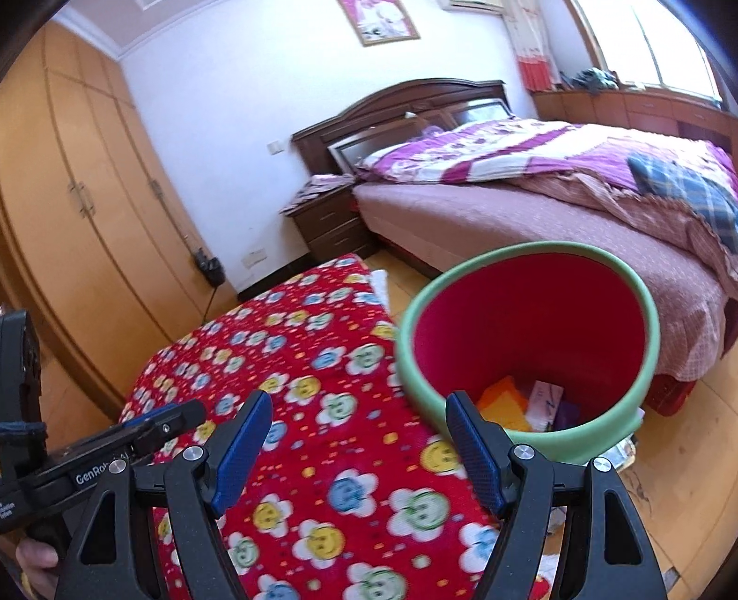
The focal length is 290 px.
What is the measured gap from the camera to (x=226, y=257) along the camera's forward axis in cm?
193.5

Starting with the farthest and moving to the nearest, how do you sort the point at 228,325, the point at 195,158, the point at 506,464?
the point at 195,158
the point at 228,325
the point at 506,464

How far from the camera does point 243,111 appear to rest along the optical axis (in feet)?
5.192

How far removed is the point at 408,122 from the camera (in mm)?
1900

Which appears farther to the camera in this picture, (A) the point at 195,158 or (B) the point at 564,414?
(A) the point at 195,158

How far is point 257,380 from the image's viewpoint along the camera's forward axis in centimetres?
32.9

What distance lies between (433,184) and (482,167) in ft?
0.958

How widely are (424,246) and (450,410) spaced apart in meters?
1.139

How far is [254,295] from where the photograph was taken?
2107 mm

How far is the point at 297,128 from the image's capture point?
1.765m

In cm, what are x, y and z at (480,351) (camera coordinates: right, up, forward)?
(15.2, -6.9, 36.9)

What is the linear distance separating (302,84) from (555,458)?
232.6 cm

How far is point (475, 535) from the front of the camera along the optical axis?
117mm

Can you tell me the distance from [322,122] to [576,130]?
5.619 feet

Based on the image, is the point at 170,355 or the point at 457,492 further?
the point at 170,355

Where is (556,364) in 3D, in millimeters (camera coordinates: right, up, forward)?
(271, -88, 346)

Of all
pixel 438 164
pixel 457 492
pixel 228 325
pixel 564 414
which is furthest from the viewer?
pixel 438 164

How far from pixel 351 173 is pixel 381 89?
811 millimetres

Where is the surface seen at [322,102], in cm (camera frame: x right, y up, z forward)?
(-32.3, 144.8, 174.2)

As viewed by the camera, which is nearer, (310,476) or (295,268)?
(310,476)

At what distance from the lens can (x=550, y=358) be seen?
35.0 cm

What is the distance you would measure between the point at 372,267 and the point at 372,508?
5.521 ft

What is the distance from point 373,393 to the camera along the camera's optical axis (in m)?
0.242
